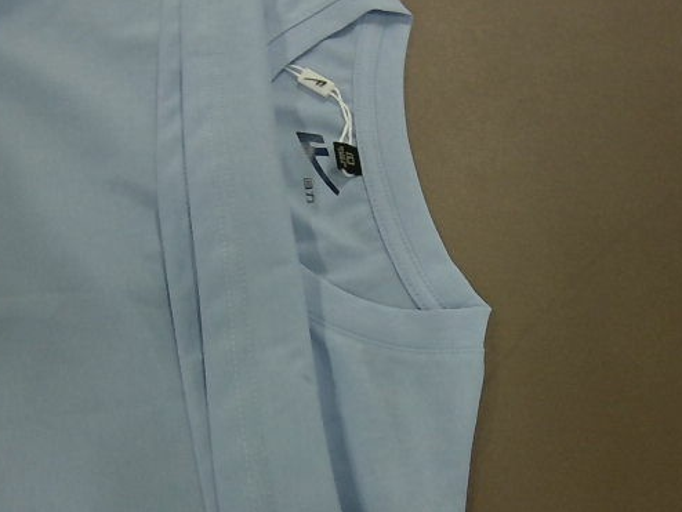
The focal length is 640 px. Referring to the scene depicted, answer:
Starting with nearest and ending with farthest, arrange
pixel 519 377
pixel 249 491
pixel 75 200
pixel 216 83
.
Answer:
pixel 249 491
pixel 519 377
pixel 75 200
pixel 216 83

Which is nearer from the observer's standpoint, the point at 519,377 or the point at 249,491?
the point at 249,491

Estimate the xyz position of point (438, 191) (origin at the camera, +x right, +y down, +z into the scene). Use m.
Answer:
(0.045, -0.030, 0.295)

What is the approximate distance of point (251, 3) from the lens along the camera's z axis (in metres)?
0.335

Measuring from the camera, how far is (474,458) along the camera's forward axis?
9.78 inches

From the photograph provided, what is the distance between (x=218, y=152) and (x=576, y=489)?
20.7 centimetres

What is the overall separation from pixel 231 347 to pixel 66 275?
0.079m

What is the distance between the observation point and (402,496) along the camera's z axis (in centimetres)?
24.2

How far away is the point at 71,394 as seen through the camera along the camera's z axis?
9.99 inches

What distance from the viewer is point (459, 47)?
12.88 inches

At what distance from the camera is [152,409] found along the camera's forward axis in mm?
252

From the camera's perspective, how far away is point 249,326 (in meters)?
0.266

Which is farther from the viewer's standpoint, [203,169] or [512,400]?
[203,169]

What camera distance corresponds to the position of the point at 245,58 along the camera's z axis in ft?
1.050

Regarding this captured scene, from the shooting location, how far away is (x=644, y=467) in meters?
0.248

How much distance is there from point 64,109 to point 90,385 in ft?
0.448

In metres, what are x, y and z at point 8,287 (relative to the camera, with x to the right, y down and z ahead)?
(-0.142, 0.014, 0.271)

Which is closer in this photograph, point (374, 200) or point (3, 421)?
point (3, 421)

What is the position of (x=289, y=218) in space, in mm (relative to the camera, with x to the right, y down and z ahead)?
(-23, -17, 286)

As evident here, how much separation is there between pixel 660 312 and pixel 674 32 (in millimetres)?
157

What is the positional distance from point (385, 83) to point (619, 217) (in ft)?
0.416

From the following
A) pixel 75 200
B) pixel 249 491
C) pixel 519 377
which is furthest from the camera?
pixel 75 200

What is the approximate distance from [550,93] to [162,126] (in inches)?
7.46
